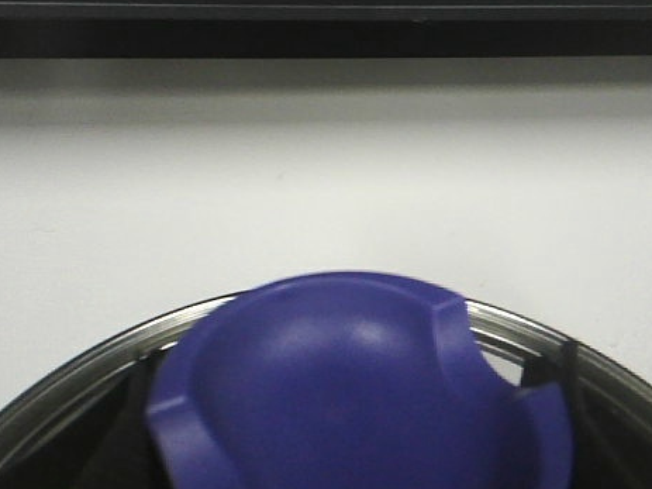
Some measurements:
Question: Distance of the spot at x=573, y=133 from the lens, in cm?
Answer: roughly 39.1 cm

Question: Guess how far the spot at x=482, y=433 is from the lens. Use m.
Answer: roughly 0.104 m

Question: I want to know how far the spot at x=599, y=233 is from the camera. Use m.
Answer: roughly 0.415 m

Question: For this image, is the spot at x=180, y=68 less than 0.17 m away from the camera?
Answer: no

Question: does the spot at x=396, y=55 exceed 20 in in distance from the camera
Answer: no

